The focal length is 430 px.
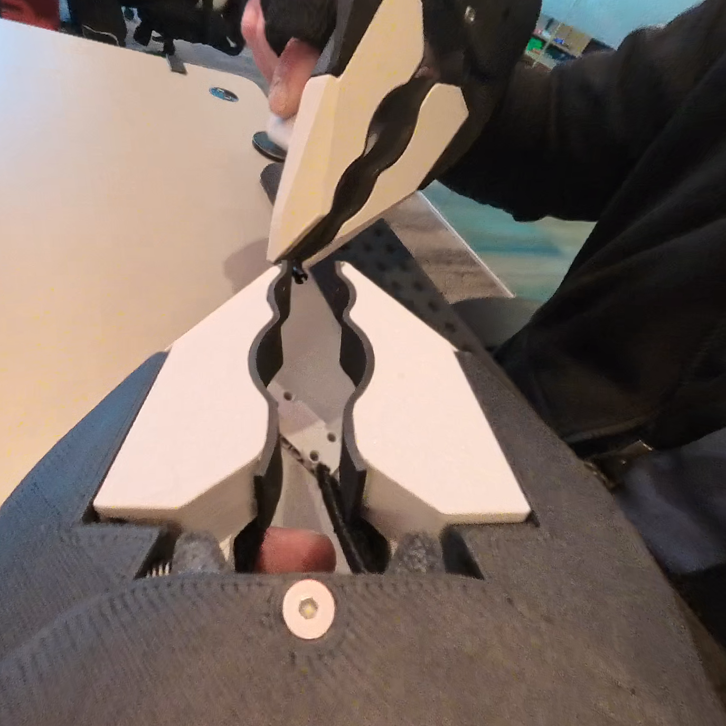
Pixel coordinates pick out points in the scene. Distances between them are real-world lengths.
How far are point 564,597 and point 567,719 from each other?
0.015 meters

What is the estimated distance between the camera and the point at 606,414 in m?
0.297

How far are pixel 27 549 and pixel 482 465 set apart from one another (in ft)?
0.226

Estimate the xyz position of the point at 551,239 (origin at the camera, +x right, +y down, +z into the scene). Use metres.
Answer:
(1.110, -0.772, 2.639)

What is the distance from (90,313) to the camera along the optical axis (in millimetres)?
215

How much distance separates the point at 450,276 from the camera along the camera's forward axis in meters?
1.847

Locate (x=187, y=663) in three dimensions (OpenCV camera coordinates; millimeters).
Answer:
(-19, 31, 47)

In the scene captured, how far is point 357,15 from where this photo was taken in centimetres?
12.1

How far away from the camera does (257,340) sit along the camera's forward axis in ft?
0.314

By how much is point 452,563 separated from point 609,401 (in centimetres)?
27.0

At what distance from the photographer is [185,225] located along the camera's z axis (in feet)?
0.960

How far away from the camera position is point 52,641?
4.7cm

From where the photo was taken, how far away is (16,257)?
0.214 meters

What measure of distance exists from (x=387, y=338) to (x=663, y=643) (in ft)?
0.209

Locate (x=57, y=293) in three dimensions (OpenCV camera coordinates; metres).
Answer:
(-0.169, -0.040, 0.213)

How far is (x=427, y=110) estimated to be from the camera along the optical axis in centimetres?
15.7
